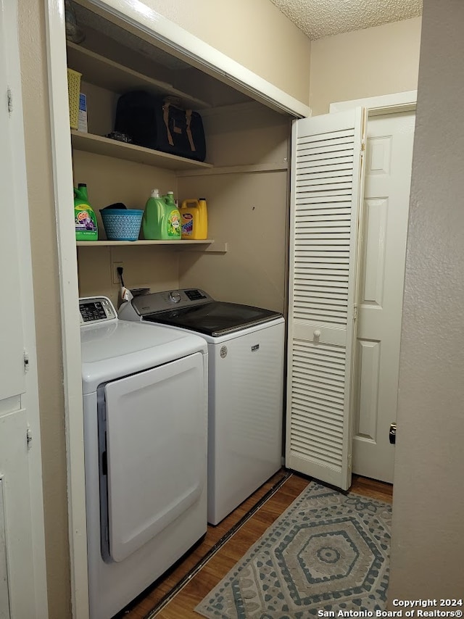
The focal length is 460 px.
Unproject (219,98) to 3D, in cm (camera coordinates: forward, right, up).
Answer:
(268, -7, 124)

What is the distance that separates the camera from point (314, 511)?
2.39 meters

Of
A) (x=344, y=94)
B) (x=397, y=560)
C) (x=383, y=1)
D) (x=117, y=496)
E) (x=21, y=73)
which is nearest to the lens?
(x=397, y=560)

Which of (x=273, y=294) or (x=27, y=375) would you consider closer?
(x=27, y=375)

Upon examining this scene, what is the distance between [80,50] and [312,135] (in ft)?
3.95

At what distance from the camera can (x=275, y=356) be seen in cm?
258

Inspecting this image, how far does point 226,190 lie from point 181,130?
0.44 m

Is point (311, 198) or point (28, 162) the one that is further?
point (311, 198)

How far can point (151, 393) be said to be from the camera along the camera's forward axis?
1734 mm

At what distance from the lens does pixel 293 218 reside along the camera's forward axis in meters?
2.56

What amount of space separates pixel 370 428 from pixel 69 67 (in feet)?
8.08

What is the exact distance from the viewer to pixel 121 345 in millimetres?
1820

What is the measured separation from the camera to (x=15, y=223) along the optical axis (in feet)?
3.97

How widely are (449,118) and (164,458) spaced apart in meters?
1.57

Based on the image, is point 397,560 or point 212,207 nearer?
point 397,560

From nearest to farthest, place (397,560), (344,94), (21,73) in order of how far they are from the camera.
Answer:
1. (397,560)
2. (21,73)
3. (344,94)

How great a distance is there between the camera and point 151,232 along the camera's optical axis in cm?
248

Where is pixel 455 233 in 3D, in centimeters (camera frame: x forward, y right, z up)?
(69, 34, 11)

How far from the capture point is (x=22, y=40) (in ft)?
3.90

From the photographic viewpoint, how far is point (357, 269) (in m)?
2.40

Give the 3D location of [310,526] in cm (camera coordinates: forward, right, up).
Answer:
(227, 39, -108)

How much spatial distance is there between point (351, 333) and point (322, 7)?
5.28 feet

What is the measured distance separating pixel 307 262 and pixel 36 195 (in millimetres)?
1602
